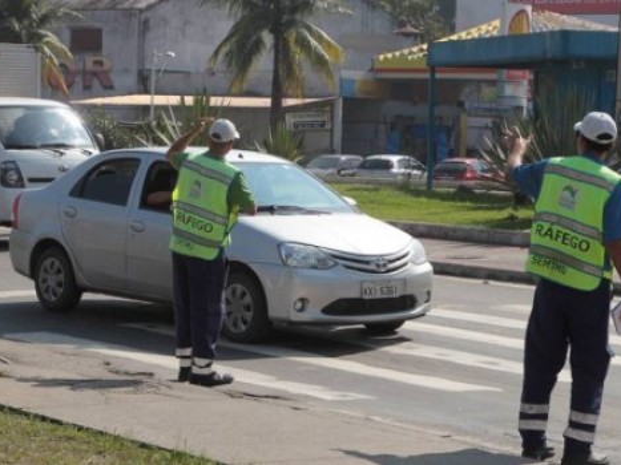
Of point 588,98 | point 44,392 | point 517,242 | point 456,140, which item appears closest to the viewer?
point 44,392

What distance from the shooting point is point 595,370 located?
801 cm

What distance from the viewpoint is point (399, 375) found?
11676 mm

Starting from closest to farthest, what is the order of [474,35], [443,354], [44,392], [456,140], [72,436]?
[72,436] → [44,392] → [443,354] → [474,35] → [456,140]

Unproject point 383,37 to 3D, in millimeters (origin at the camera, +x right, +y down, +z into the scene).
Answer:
(3250, -8663, 72273)

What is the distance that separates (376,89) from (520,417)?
174 ft

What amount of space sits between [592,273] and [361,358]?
462 centimetres

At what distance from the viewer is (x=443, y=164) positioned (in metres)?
47.2

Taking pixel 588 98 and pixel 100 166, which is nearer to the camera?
pixel 100 166

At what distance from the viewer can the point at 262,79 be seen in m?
65.7

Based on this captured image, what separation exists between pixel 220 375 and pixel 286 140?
1928 centimetres

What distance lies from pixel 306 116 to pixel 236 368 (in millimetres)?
49324

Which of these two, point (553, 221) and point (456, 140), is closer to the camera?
point (553, 221)

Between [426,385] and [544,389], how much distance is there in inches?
120

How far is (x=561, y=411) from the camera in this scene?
1039 centimetres

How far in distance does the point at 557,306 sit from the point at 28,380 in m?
3.72

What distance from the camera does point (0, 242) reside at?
22.6 metres

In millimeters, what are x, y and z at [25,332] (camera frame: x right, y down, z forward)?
(-2366, 835, 13421)

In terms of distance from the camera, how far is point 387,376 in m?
11.6

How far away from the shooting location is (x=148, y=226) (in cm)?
1353

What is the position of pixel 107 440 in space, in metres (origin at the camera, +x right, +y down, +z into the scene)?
(-0.98, 1.00, 7.80)

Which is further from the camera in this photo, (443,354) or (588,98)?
(588,98)

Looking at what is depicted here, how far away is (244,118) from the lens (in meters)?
59.2
